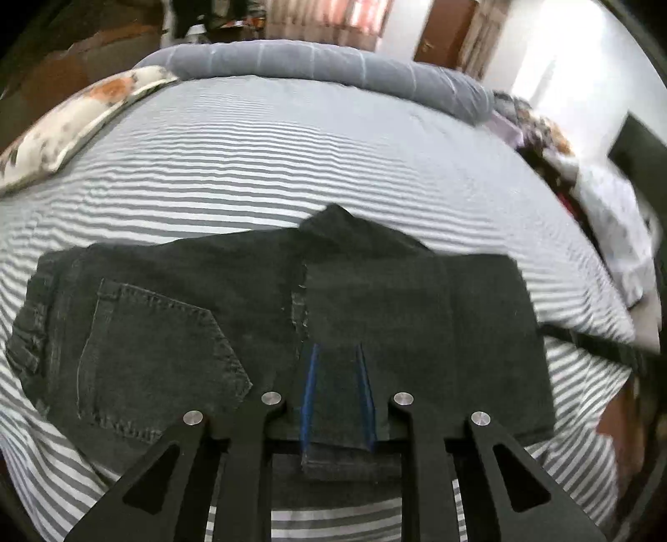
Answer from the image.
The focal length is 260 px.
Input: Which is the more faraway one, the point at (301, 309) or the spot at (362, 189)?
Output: The spot at (362, 189)
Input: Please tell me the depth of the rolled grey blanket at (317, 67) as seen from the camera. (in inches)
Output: 27.3 in
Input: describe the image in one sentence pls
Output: A black gripper with blue-edged fingertips is over a folded pair of dark denim bottoms lying on a bed with a grey-and-white striped sheet.
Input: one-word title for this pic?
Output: Folding
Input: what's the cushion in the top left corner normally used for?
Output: It's normally used to rest your head on or lean against.
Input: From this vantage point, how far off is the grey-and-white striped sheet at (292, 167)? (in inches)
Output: 12.0 in
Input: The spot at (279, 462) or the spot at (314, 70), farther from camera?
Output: The spot at (314, 70)
